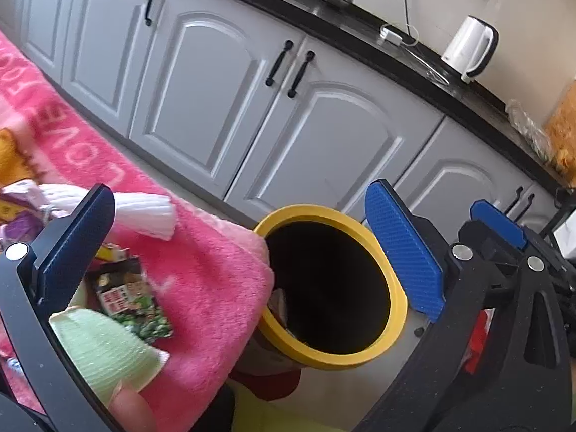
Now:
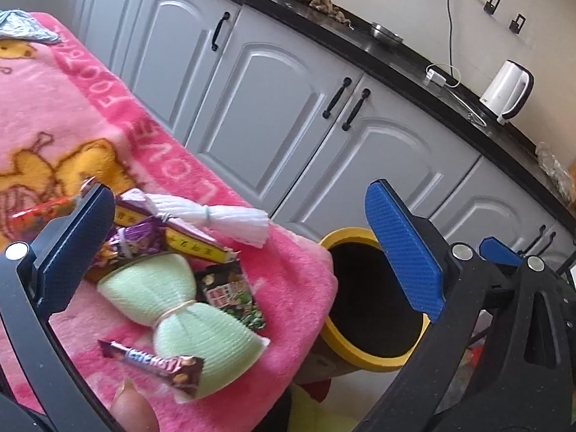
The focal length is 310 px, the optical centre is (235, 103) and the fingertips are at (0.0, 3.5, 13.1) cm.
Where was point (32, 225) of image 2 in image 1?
out of view
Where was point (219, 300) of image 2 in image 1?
[116, 305]
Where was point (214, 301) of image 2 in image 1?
[110, 305]
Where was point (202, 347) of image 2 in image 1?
[83, 361]
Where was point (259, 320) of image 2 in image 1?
[165, 328]
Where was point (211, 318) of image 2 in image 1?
[93, 328]
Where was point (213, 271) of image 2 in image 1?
[108, 270]
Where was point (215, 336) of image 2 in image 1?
[98, 349]
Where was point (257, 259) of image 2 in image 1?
[166, 253]
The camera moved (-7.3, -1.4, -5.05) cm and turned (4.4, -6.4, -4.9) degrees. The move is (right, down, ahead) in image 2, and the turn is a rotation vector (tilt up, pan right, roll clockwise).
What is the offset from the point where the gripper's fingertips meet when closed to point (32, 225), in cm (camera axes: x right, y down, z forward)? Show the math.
Match in image 1: out of view, so can't triangulate
Depth by eye ≈ 20.7 cm
Right of the camera ≈ -17.4 cm
Down from the camera ≈ 10.4 cm
Offset = (right, down, depth) − fingertips = (-17.4, 10.4, 20.7) − (0.0, 3.5, 13.1) = (-17.4, 6.9, 7.6) cm
If I closed now, would that point be between the fingertips? no
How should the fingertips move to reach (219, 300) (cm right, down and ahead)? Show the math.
Match in image 1: (116, 305)
Lens distortion: too large to triangulate
Depth by eye ≈ 24.4 cm
Right of the camera ≈ -1.5 cm
Down from the camera ≈ 18.3 cm
Offset = (right, down, depth) − fingertips = (-1.5, 18.3, 24.4) − (0.0, 3.5, 13.1) = (-1.5, 14.8, 11.3) cm
If I closed now, would that point be between the fingertips? no
